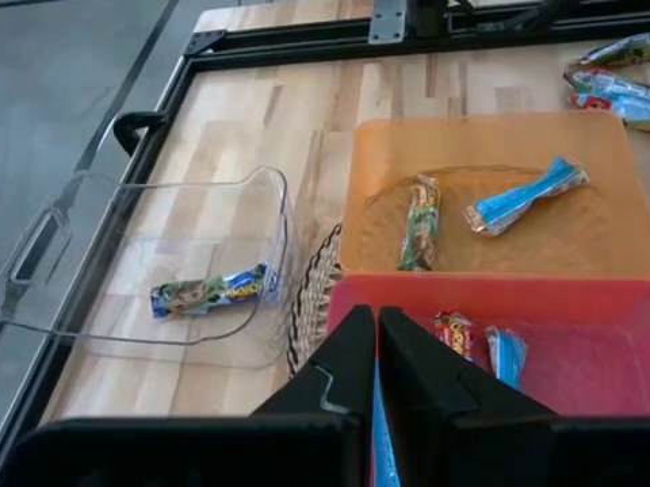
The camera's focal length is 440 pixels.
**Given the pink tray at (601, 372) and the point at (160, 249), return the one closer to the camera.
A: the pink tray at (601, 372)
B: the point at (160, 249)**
A

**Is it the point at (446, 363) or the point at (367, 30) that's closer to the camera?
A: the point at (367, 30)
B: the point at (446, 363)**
B

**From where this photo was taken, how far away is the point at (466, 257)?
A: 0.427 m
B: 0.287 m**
A

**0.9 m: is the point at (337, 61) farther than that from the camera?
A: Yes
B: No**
B

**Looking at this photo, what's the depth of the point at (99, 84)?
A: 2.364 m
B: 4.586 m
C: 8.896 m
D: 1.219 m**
A

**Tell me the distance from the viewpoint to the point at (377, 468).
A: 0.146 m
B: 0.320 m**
B

